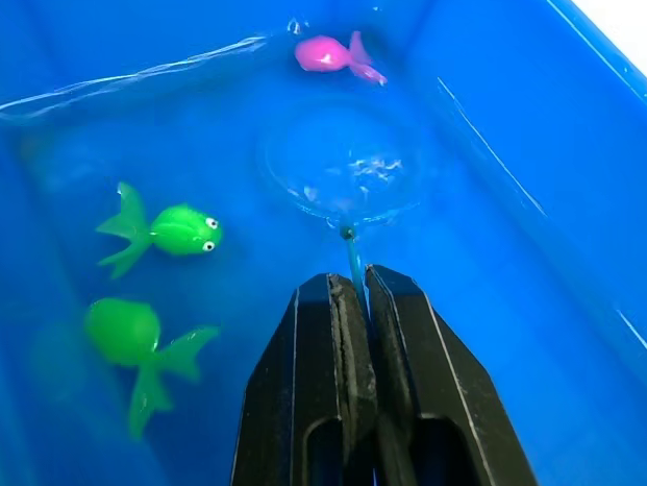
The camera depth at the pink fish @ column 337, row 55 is 16.3 centimeters.
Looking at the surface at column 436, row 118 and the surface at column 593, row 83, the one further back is the surface at column 436, row 118.
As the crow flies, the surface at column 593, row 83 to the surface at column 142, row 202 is 15.0 centimeters.
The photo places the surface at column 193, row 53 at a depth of 15.6 centimeters.
